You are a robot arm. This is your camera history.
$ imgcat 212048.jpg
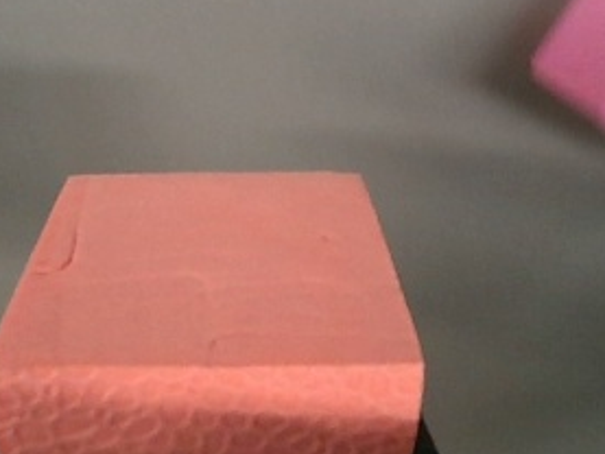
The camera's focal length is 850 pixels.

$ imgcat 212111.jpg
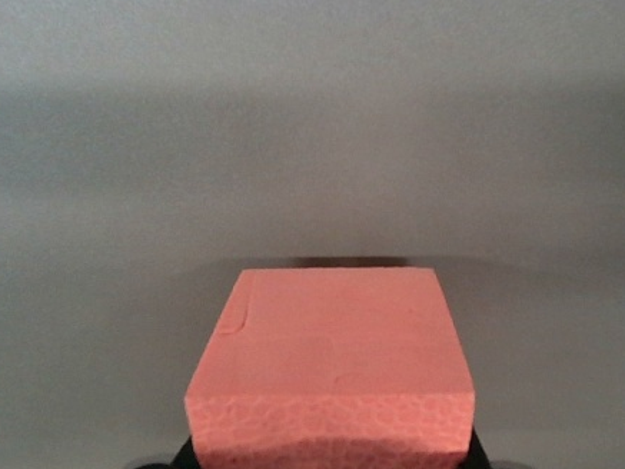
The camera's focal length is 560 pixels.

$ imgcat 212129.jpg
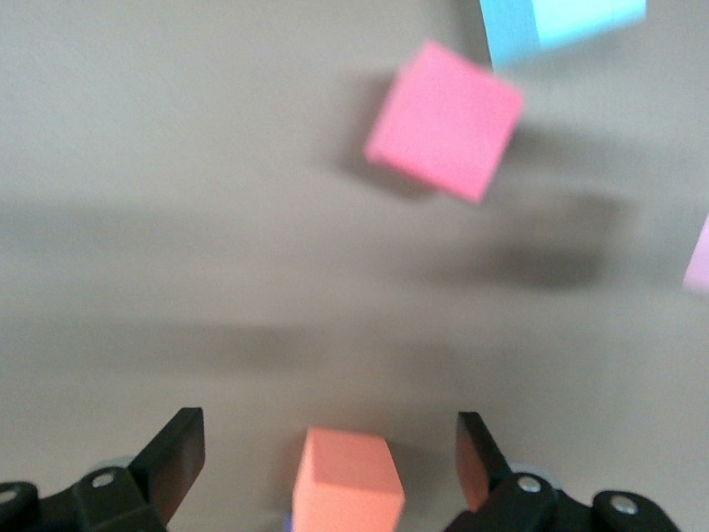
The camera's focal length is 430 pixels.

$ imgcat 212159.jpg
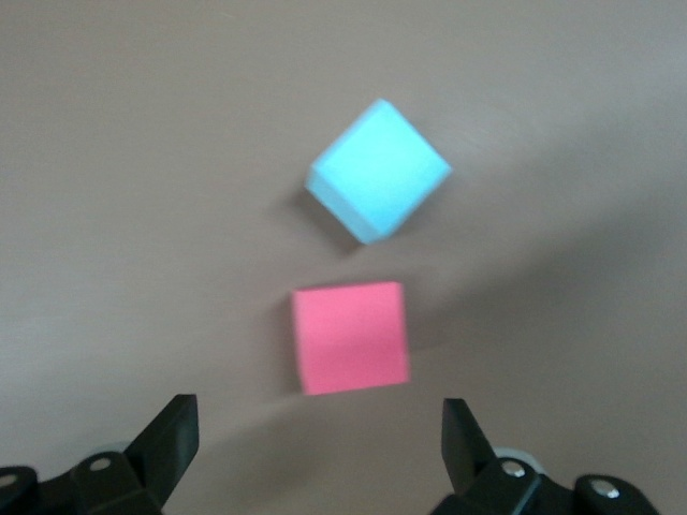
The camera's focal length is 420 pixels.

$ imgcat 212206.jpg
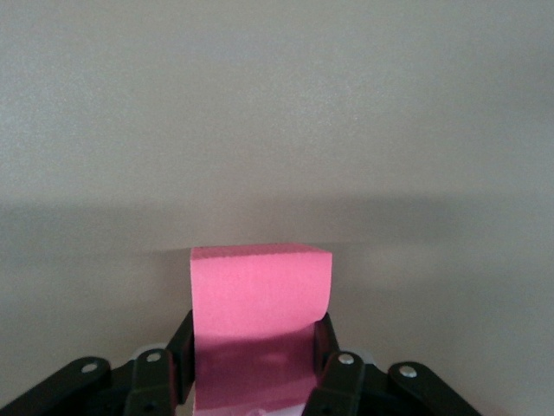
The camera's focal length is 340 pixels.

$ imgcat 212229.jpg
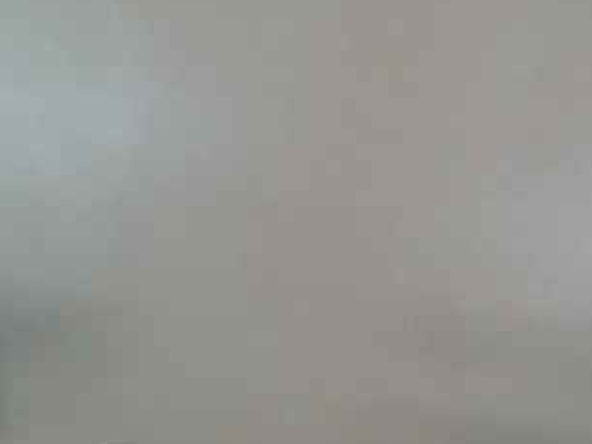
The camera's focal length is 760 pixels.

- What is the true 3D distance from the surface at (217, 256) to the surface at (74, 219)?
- 3.4 in
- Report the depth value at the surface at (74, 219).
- 18.5 in
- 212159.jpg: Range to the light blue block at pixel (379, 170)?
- 9.7 in
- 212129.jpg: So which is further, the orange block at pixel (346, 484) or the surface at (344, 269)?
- The surface at (344, 269)
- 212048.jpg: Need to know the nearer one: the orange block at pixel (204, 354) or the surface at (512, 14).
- The orange block at pixel (204, 354)
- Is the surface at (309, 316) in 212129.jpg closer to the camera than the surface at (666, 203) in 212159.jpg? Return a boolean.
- True
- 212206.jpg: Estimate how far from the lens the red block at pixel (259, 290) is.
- 5.3 in
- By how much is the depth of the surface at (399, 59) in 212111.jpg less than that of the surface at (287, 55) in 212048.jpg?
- 5.2 in
